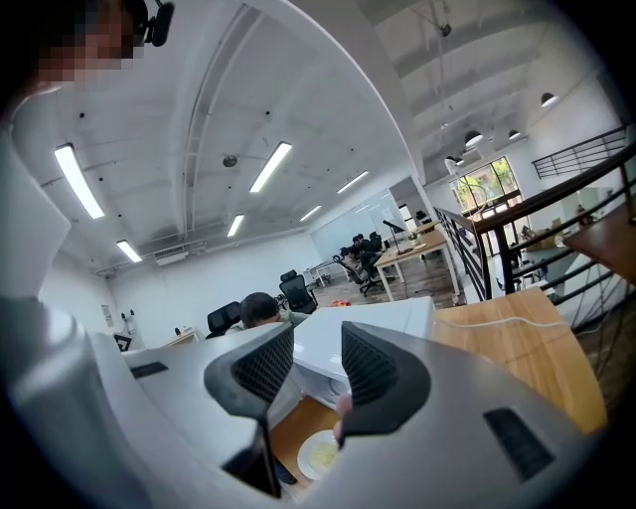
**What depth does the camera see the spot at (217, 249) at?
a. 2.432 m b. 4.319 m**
b

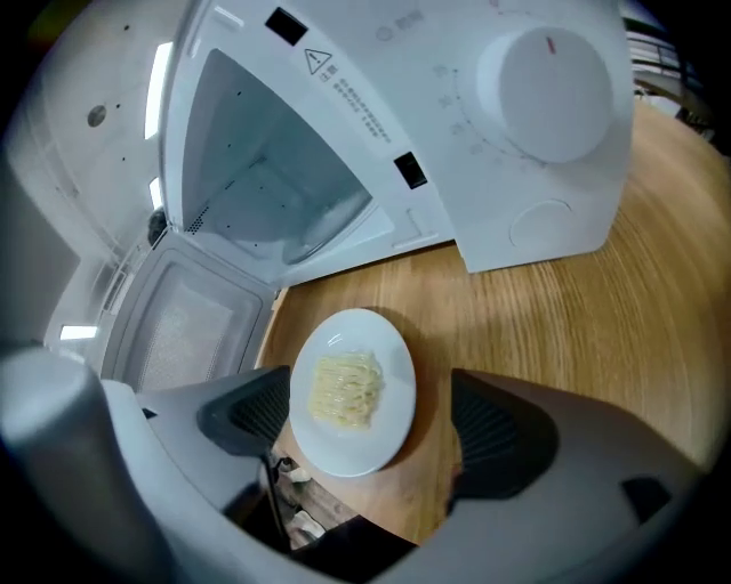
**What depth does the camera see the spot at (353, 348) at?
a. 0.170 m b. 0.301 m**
a

